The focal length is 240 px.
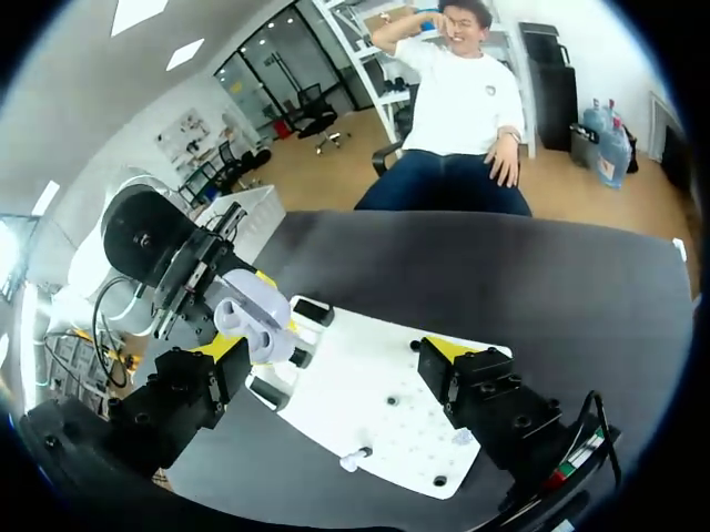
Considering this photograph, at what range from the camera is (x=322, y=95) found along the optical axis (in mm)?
2371

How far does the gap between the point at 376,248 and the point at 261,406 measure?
0.912 feet

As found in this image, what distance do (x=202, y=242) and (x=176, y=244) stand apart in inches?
0.97

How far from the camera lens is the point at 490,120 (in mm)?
643

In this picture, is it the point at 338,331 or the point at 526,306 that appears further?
the point at 338,331

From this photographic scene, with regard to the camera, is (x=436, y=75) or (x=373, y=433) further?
(x=436, y=75)

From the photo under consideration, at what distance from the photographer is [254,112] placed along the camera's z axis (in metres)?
3.95

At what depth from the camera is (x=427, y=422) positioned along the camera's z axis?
167 millimetres

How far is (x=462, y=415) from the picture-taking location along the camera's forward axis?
2.56 inches

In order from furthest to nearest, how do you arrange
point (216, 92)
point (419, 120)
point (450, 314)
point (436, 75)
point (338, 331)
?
1. point (216, 92)
2. point (419, 120)
3. point (436, 75)
4. point (338, 331)
5. point (450, 314)

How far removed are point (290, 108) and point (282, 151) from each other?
0.97m

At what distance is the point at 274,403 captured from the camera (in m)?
0.23

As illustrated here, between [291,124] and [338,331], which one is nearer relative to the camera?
[338,331]

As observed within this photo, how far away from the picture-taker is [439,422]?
0.16 metres

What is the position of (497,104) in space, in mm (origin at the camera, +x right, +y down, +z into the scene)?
(592, -587, 602)

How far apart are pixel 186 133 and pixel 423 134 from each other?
4.41 m

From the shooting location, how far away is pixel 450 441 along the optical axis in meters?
0.14

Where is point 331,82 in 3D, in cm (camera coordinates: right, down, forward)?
(-18.1, -292.7, 310.3)

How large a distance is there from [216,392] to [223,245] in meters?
0.12

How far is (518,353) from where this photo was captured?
167mm

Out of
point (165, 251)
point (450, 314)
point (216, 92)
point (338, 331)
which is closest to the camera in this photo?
point (165, 251)

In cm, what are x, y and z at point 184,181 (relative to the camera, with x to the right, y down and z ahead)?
(-283.0, -139.3, 337.7)

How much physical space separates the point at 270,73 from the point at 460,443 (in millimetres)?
4861
